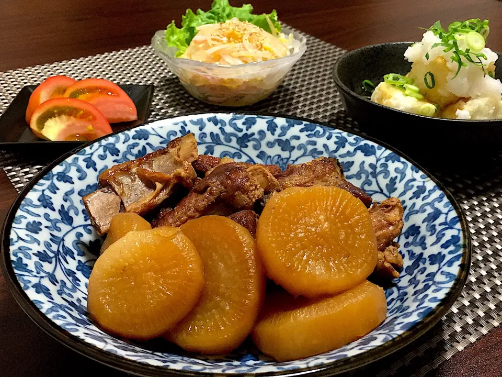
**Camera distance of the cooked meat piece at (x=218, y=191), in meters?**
0.396 meters

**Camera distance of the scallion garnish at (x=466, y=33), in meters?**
0.489 meters

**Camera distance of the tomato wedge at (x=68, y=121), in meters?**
0.504 meters

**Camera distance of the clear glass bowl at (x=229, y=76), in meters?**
0.543 meters

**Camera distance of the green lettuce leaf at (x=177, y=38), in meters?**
0.610 meters

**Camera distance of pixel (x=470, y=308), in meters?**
0.381 meters

